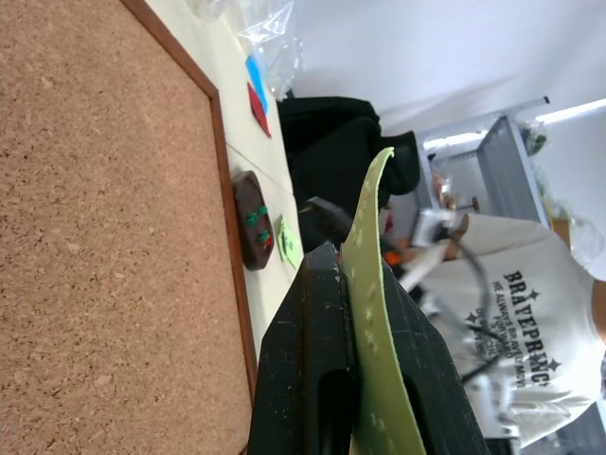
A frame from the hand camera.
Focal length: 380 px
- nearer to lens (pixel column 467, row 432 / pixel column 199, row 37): pixel column 467, row 432
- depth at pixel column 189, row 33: 0.33 meters
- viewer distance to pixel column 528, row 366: 0.72 meters
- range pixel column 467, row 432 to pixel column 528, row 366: 0.83 meters
